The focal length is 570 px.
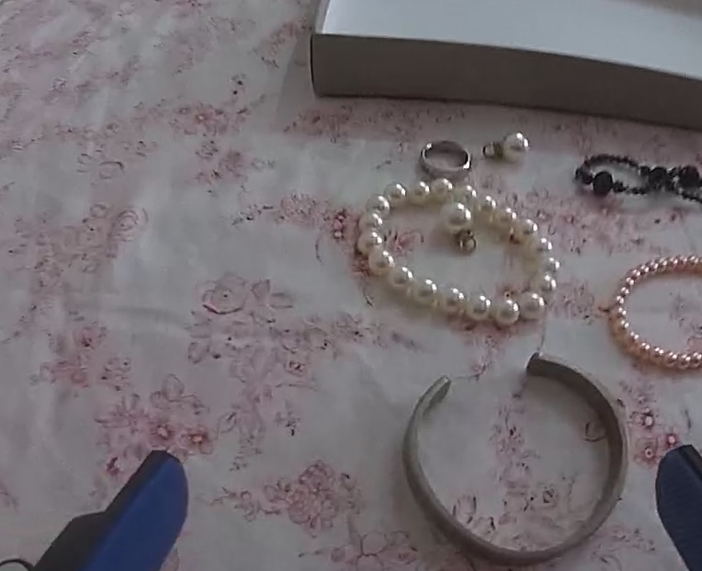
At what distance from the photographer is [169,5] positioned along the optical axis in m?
0.351

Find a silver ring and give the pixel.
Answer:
(448,157)

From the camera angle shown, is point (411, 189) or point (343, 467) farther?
point (411, 189)

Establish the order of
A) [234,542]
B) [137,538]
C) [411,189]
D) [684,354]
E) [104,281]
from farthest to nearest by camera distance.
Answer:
1. [411,189]
2. [104,281]
3. [684,354]
4. [234,542]
5. [137,538]

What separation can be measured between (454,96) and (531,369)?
0.149m

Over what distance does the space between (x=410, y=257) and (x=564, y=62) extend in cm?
12.6

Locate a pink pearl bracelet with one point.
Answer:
[684,318]

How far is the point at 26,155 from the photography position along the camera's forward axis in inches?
9.90

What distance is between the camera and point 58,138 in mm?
258

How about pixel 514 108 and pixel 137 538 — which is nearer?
pixel 137 538

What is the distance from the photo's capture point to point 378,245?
20.1cm

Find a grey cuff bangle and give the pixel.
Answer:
[596, 482]

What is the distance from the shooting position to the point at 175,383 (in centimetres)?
17.4

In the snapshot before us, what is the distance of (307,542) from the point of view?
143mm

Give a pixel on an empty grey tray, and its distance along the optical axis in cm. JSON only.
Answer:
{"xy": [573, 91], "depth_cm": 25.1}

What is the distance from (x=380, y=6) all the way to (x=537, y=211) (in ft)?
0.651

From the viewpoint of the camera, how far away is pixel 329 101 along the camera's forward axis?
0.267 meters

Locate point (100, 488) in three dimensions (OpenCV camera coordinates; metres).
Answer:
(-0.077, 0.060, 0.152)

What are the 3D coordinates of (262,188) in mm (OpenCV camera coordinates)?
(-37, -39, 228)

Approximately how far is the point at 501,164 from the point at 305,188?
0.281 ft

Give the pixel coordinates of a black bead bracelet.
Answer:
(642, 180)

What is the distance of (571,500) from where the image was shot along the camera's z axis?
0.482 ft

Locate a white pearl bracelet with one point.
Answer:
[458,259]
